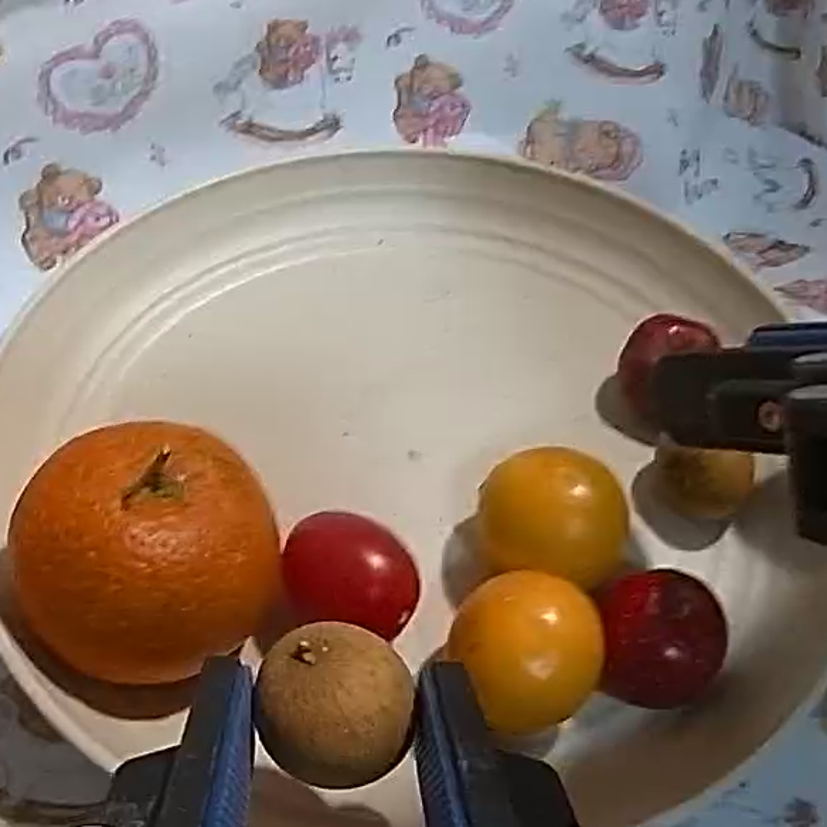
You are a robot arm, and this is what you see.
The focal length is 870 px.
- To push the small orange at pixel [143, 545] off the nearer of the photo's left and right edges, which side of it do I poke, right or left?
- right
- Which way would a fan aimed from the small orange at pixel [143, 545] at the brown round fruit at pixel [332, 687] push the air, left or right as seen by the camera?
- right
